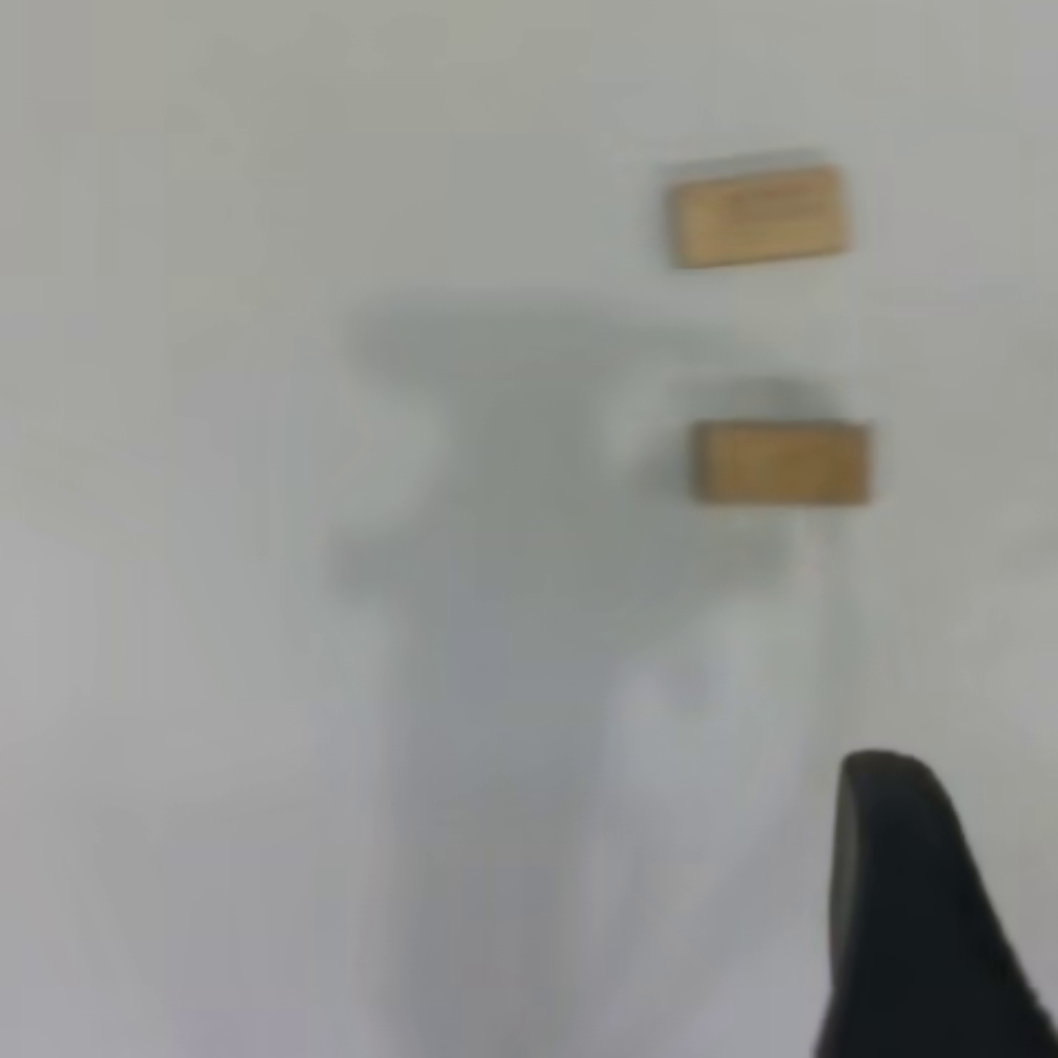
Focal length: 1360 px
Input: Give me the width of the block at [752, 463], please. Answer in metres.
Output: roughly 0.028 m
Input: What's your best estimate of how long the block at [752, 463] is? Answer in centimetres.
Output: roughly 6.1 cm
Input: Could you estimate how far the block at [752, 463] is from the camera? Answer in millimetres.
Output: roughly 480 mm
